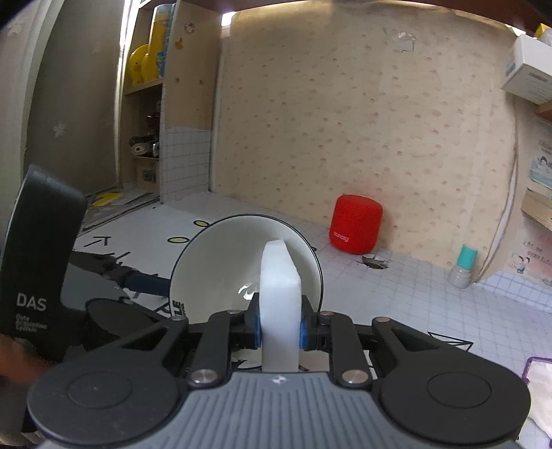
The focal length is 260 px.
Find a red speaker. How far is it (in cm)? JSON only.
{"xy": [355, 225], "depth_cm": 36.3}
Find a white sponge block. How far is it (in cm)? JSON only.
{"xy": [279, 286], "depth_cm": 9.8}
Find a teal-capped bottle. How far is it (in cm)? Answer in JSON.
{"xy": [463, 266], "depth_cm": 30.4}
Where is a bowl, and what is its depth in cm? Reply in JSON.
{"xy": [220, 262], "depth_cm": 18.3}
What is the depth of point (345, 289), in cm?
29.5
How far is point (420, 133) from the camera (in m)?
0.319
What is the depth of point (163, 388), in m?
0.047
